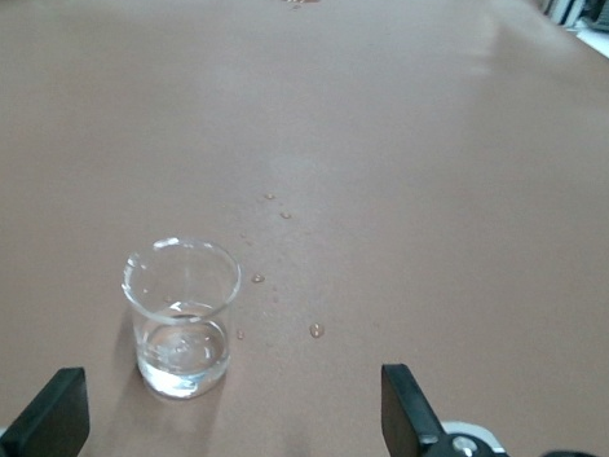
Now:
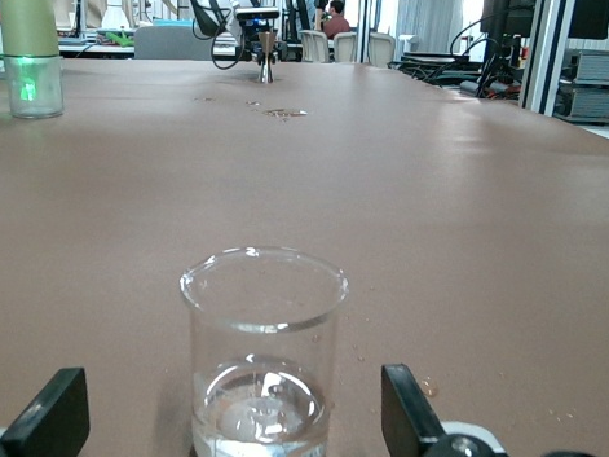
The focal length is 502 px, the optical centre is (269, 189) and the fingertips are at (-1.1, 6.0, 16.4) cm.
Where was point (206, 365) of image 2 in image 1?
[142, 324]
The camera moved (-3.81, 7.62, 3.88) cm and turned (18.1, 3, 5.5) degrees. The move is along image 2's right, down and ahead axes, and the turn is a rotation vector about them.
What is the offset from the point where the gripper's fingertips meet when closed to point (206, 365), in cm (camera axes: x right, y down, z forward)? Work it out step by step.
Same point in image 1: (142, 324)
Lens distortion: small
With the camera's turn undone = (142, 324) rotated by (-18.1, -3, -5.5) degrees = (115, 537)
Shift in y = 537 - 365 = 172 px
Pixels from centre = 537 - 189 = 348 px
Depth = (focal length × move down - pixels from centre × move ahead) / shift = (502 × 7.62 - 348 × 3.88) / 172 = (3825.24 - 1350.24) / 172 = 2475 / 172 = 14.4 cm
Right of the camera = (x - centre x) × depth / focal length = (206 - 269) × 14.4 / 502 = -1.8 cm
Down from the camera = (y - centre y) × depth / focal length = (365 - 189) × 14.4 / 502 = 5.0 cm
Offset = (right, down, depth) - fingertips = (-1.8, 5.0, 14.4) - (-1.1, 6.0, 16.4) = (-0.7, -1.0, -2.0) cm
Between the fingers? maybe
